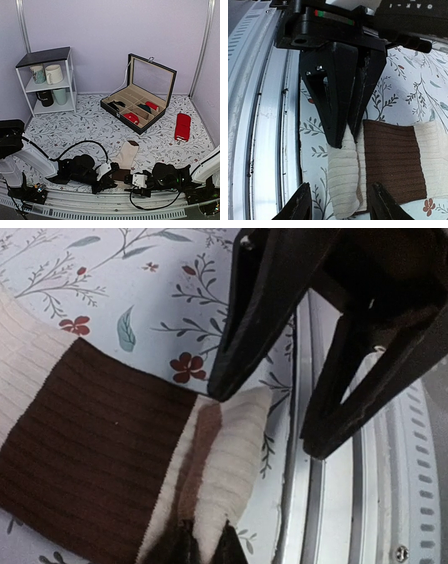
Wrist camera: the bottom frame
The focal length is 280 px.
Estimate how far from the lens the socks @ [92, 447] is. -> Maybe 10.0cm.
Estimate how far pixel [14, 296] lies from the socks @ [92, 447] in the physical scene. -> 10.6cm
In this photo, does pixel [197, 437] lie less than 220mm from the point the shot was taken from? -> Yes
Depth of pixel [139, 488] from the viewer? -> Estimated at 9.8cm.
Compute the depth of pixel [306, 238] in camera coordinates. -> Approximately 6.8cm.
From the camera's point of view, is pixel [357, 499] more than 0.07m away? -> Yes
